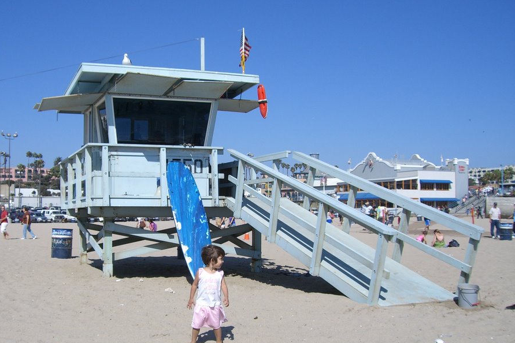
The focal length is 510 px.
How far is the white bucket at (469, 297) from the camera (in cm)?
682.8
